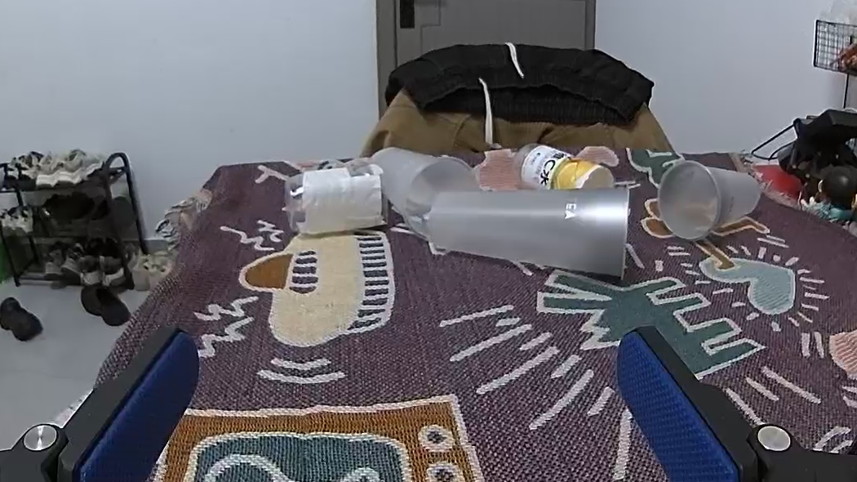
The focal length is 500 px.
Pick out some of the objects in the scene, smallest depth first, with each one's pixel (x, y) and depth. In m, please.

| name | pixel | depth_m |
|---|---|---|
| translucent plastic cup | [585, 230] | 0.420 |
| translucent plastic cup | [695, 199] | 0.490 |
| translucent plastic cup | [410, 180] | 0.509 |
| white toilet paper roll | [329, 200] | 0.517 |
| white yellow plastic bottle | [539, 167] | 0.603 |
| black shoe | [99, 301] | 1.578 |

